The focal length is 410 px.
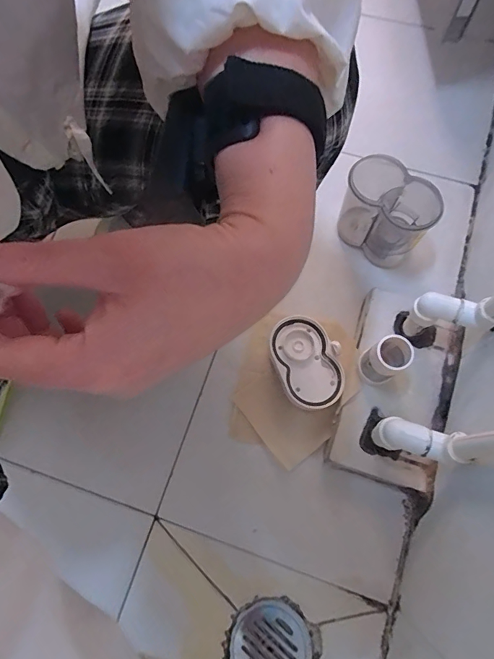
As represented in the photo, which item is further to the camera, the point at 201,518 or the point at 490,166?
the point at 490,166

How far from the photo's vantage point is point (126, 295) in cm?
15.1

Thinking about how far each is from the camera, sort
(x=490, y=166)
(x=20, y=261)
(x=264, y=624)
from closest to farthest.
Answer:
(x=20, y=261), (x=264, y=624), (x=490, y=166)

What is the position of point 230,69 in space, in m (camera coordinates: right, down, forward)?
(-0.007, -0.109, 0.172)

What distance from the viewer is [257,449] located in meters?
0.539

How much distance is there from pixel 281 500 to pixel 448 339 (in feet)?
0.979

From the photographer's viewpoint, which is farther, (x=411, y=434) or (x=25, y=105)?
(x=411, y=434)

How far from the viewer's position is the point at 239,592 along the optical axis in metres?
0.495

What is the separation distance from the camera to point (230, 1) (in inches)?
6.68

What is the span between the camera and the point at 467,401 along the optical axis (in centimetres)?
45.7

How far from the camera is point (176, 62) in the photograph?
7.93 inches

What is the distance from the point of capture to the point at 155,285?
150mm

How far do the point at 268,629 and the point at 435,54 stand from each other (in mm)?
916

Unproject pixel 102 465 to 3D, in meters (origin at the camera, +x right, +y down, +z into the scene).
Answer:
(-0.185, 0.175, 0.526)

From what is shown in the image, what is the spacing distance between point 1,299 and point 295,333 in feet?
1.407

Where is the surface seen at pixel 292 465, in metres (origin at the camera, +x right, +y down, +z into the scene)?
(0.058, 0.174, 0.524)

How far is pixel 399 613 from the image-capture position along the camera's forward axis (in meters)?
0.466

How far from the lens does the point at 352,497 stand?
51.9 centimetres

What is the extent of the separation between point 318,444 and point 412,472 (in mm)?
115

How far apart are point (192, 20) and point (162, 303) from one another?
0.131 metres

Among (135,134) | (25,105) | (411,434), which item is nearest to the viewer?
(25,105)

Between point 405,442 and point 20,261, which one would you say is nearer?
point 20,261

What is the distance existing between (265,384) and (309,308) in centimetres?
13.2
